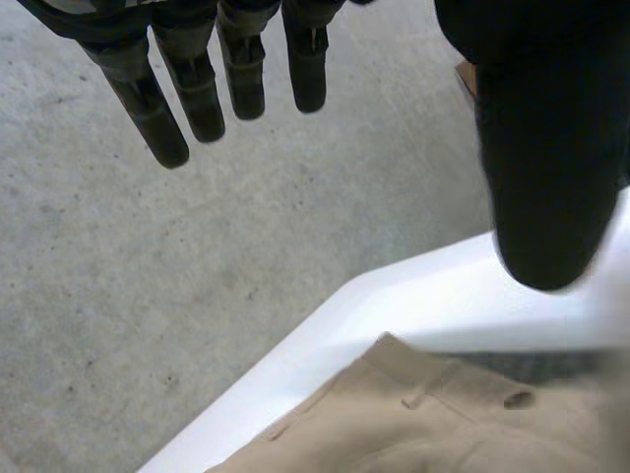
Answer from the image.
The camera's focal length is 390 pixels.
nearest pick (the spot at <602, 281>, the spot at <258, 218>):
The spot at <602, 281>
range delta the spot at <417, 194> minus the spot at <56, 88>:
50 centimetres
real distance the spot at <602, 281> to the spot at <417, 355>:
17 centimetres
depth order the spot at <56, 126> vs the spot at <453, 230> - farther:
The spot at <453, 230>
distance the spot at <56, 126> to the spot at <417, 194>:
89 centimetres
the spot at <417, 355> observed depth:
36 centimetres
